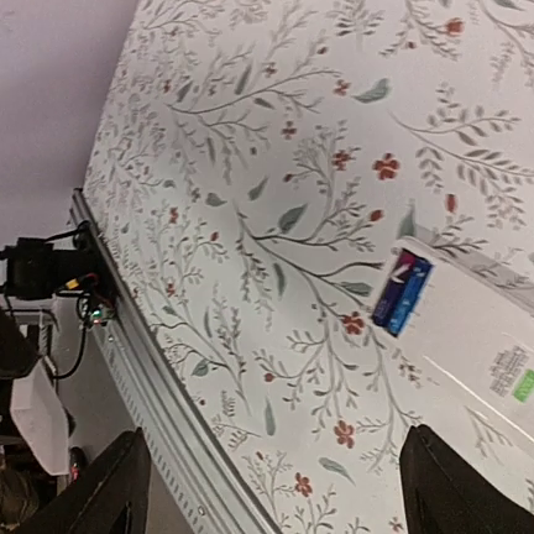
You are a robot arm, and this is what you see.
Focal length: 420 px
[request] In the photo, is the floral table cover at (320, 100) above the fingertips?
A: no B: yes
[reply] B
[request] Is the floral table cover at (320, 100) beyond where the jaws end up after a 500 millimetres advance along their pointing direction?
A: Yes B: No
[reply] B
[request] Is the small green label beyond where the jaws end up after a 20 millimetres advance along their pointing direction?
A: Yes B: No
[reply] A
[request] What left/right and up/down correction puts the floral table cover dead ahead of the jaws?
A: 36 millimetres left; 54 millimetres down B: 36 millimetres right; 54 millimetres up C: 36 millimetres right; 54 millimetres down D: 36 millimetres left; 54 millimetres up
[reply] B
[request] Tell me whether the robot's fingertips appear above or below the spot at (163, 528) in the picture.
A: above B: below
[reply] A
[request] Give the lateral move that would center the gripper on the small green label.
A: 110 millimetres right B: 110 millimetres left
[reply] A
